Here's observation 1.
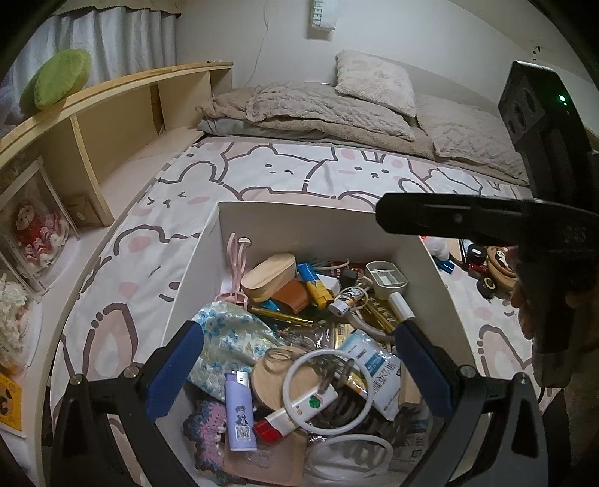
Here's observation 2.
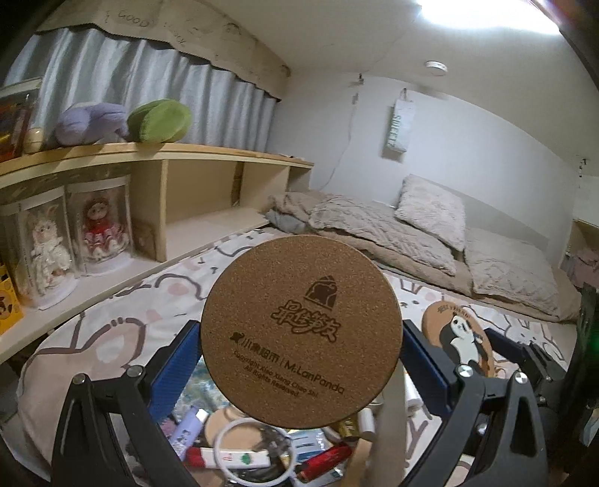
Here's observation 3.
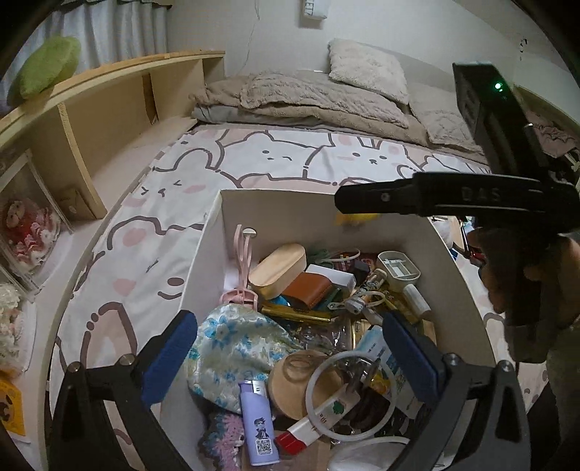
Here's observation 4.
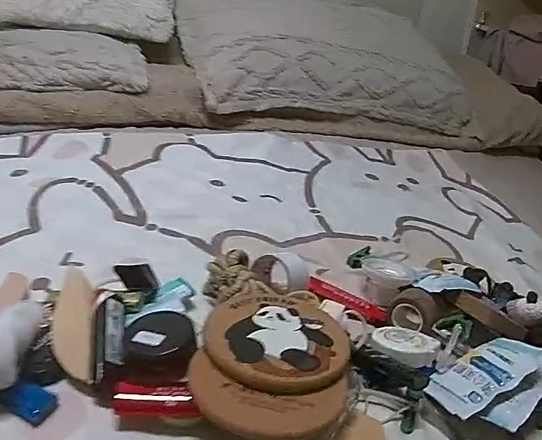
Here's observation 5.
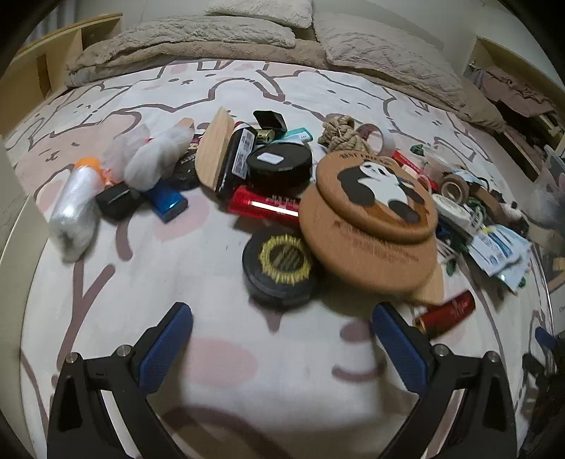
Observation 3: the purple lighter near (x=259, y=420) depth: 0.14 m
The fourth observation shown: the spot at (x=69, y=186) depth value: 0.51 m
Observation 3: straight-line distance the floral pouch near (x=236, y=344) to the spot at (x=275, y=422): 0.08 m
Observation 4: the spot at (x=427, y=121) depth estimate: 1.02 m
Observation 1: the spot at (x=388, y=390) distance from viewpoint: 0.18 m
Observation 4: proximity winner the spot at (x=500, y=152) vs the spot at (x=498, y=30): The spot at (x=500, y=152)
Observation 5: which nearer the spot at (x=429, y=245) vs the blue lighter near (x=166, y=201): The spot at (x=429, y=245)
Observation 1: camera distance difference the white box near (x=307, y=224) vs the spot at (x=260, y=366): 0.11 m
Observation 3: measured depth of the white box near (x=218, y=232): 0.23 m
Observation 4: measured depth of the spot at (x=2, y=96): 0.67 m
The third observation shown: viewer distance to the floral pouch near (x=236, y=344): 0.17 m
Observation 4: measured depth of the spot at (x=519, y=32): 1.27 m
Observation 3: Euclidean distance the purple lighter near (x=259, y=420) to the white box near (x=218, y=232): 0.19 m
